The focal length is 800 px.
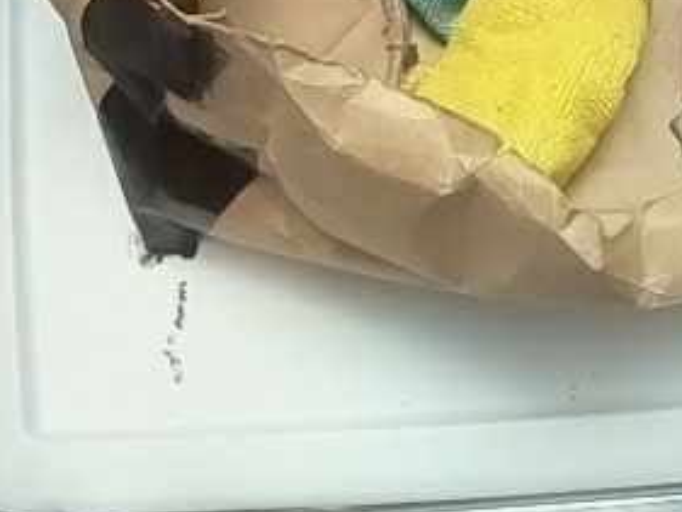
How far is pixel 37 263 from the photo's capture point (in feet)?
0.98

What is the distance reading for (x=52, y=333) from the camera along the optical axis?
294 mm

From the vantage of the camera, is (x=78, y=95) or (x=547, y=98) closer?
(x=547, y=98)

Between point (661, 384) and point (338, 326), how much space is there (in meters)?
0.11

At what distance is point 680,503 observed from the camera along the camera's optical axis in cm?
25.6

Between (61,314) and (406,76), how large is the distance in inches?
5.86

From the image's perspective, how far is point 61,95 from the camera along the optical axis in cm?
30.4

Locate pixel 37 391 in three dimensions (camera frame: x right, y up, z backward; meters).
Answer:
(-0.108, -0.048, -0.292)

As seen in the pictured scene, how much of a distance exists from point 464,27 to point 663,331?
0.400 ft

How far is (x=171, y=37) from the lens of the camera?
19.2 centimetres

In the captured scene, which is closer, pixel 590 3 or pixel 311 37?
pixel 590 3

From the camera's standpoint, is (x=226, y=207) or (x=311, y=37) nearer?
(x=226, y=207)

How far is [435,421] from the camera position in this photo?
0.889 feet

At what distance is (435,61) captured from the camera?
28.9cm

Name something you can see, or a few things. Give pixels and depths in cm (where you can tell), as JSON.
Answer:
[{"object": "yellow cloth", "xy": [554, 18], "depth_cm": 25.0}, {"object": "bag", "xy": [503, 234]}]

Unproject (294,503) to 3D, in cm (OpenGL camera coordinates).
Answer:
(-1.7, -8.5, -27.4)

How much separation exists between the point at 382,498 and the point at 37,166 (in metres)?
0.17

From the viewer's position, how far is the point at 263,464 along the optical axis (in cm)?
27.7
